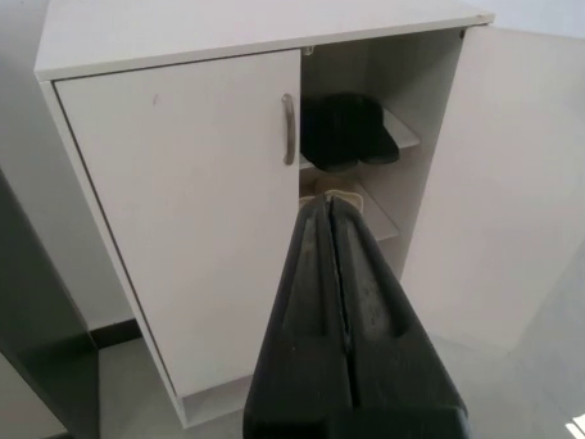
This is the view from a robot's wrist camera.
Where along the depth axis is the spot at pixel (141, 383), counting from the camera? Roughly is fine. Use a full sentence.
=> Looking through the camera, the spot at pixel (141, 383) is about 102 cm away.
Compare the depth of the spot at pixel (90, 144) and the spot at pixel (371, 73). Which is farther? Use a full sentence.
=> Of the spot at pixel (90, 144) and the spot at pixel (371, 73), the more distant from the viewpoint is the spot at pixel (371, 73).
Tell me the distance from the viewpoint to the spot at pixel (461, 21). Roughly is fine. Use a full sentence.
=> From the lens, the spot at pixel (461, 21) is about 51 cm away.
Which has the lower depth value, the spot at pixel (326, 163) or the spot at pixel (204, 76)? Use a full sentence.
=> In this photo, of the spot at pixel (326, 163) and the spot at pixel (204, 76), the one closer to the camera is the spot at pixel (204, 76).
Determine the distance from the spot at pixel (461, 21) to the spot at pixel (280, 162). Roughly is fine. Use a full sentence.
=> From the spot at pixel (461, 21) to the spot at pixel (280, 162) it is 28 cm.
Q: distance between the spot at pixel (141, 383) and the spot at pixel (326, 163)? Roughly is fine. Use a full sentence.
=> Taking depth into account, the spot at pixel (141, 383) and the spot at pixel (326, 163) are 74 cm apart.
